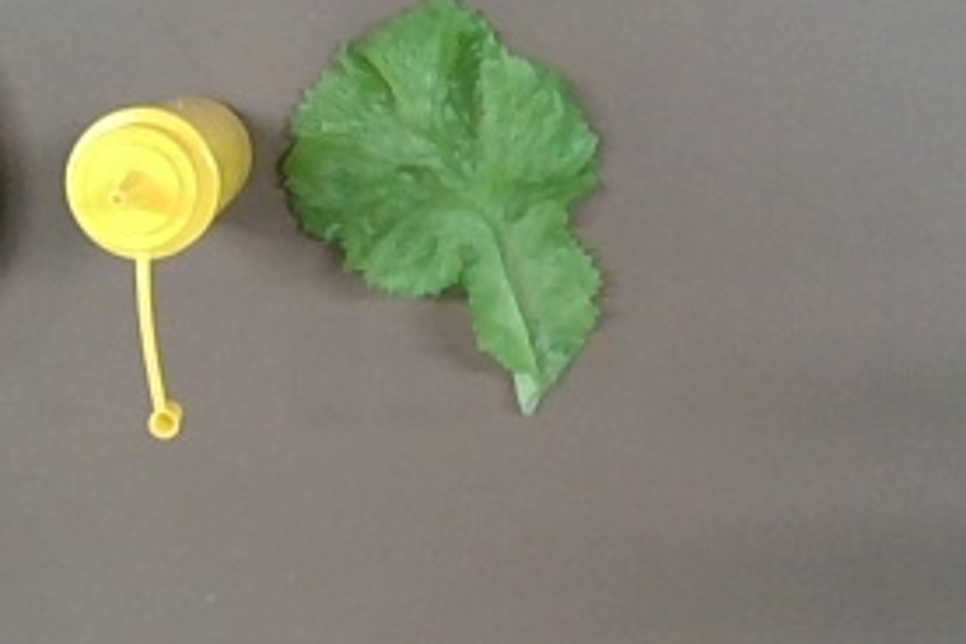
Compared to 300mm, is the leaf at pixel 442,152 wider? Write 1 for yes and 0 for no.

0

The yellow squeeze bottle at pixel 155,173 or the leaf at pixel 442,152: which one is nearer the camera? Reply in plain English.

Looking at the yellow squeeze bottle at pixel 155,173 and the leaf at pixel 442,152, what sits nearer the lens is the yellow squeeze bottle.

